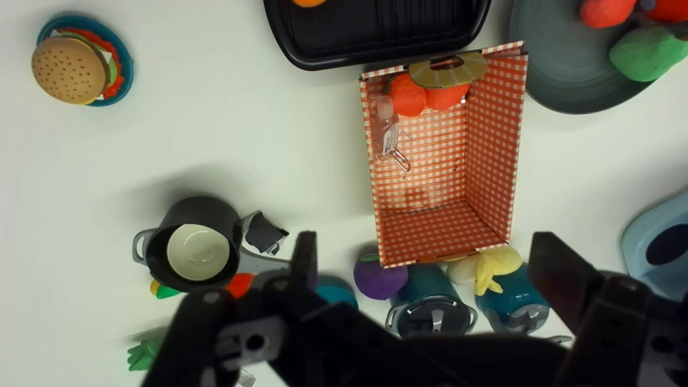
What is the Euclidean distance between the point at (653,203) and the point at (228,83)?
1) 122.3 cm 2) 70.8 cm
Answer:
2
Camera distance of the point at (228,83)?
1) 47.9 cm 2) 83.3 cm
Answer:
1
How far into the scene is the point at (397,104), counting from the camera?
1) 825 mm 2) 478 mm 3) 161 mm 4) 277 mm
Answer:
2
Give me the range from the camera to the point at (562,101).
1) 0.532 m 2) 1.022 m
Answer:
1
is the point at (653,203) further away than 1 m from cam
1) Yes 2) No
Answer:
2
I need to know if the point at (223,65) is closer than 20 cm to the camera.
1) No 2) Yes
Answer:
1
